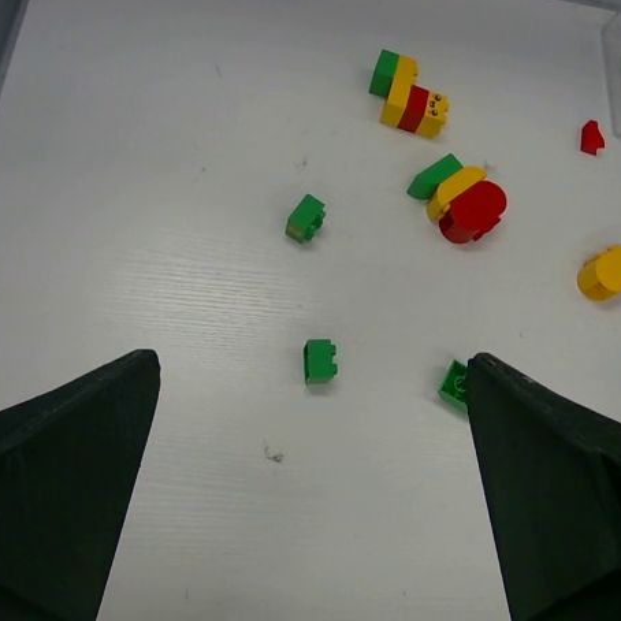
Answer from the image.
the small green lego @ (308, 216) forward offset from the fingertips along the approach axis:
26.9 cm
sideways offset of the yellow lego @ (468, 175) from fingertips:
right: 13.6 cm
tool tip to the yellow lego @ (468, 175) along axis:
32.9 cm
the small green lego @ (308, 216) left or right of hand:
left
